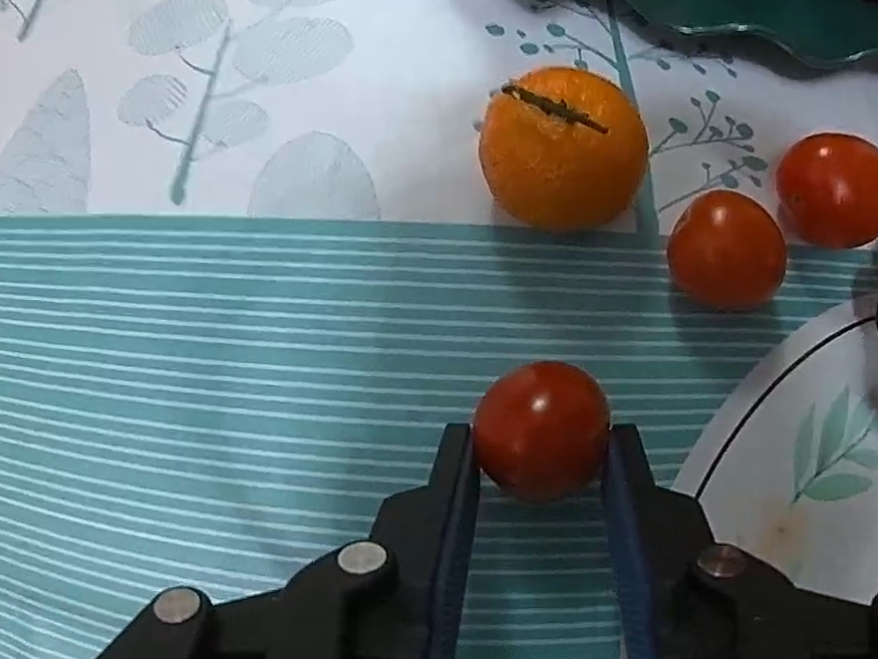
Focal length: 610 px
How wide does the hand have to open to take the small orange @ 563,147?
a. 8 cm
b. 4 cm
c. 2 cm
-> b. 4 cm
